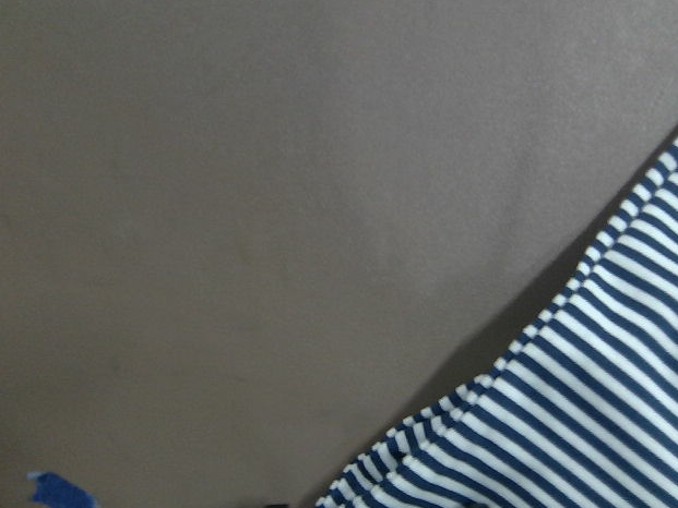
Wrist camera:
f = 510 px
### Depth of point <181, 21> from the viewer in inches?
5.7 inches

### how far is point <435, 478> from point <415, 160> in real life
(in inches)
3.6 inches

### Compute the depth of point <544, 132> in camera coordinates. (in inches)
6.0 inches

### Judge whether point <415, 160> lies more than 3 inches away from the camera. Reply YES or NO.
YES

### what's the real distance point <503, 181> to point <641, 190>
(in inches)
1.6 inches

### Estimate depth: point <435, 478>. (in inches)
5.6 inches

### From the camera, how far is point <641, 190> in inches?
5.9 inches

